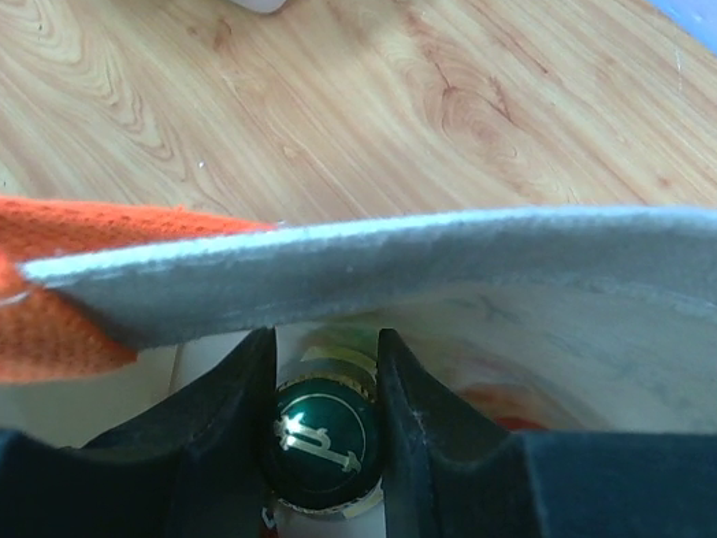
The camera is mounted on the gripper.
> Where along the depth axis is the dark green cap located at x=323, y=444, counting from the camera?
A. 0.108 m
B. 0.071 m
A. 0.108 m
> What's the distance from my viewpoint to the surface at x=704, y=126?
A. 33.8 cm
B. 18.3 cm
A. 33.8 cm
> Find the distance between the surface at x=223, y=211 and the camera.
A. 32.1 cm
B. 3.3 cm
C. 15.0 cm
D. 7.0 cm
A. 32.1 cm
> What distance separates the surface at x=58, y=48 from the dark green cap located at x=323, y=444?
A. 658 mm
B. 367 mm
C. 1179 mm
B. 367 mm
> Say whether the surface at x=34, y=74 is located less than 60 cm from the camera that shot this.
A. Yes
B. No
A. Yes
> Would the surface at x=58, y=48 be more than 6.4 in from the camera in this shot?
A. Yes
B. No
A. Yes
